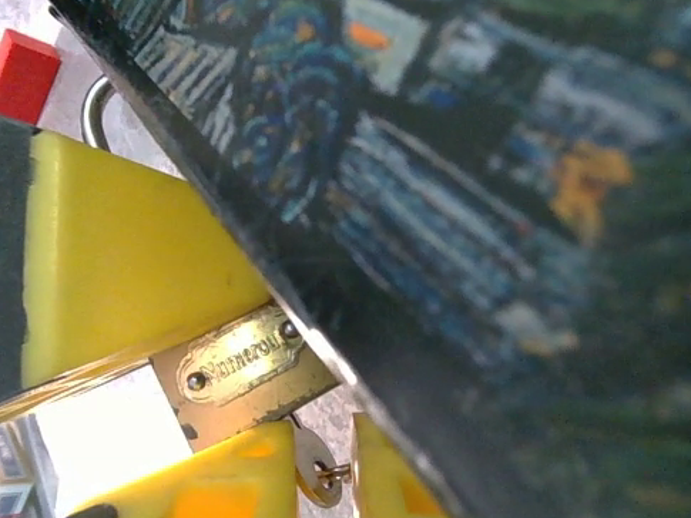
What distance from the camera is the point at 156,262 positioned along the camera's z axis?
8.0cm

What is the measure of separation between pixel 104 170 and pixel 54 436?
0.24 metres

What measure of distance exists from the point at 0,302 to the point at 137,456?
0.524ft

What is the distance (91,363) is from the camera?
0.242ft

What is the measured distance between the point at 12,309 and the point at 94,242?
14mm

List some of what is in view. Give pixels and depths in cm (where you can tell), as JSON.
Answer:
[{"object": "painted box wall", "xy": [482, 175]}, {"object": "brass padlock", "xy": [242, 367], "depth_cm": 9.2}, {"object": "small silvery key", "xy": [317, 476], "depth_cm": 9.7}]

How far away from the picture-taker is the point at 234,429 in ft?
0.30

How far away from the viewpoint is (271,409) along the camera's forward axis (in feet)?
0.30

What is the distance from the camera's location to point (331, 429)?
0.15m

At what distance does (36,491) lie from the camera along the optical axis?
272mm

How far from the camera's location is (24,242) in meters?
0.07

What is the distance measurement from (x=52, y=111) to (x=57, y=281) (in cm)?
32.0

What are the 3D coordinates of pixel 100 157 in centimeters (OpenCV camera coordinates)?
(-3.4, -1.4, 7.6)

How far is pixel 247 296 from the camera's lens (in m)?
0.09

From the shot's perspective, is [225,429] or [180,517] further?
[225,429]

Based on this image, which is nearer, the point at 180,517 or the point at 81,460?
the point at 180,517

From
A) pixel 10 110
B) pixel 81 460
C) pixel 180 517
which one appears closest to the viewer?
pixel 180 517

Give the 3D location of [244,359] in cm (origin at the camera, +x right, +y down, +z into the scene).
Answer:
(-1.7, 1.6, 9.2)
